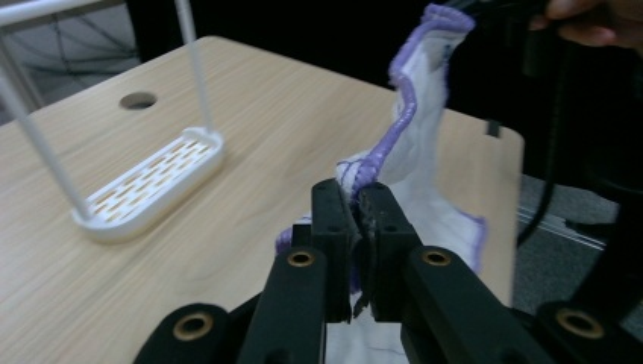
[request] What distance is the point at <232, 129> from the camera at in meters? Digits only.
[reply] 0.438
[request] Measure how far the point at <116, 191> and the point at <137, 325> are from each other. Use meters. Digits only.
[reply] 0.142
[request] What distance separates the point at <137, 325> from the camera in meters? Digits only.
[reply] 0.252
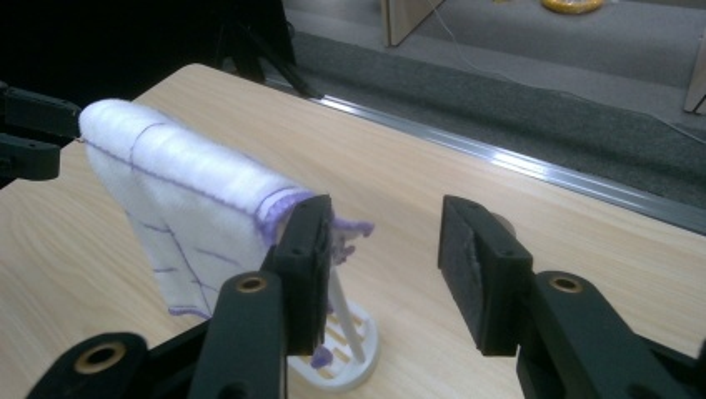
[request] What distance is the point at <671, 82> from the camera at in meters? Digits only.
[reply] 1.307
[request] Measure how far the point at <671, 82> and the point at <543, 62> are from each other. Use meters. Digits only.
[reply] 0.435
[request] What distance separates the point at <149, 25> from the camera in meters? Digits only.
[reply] 1.096
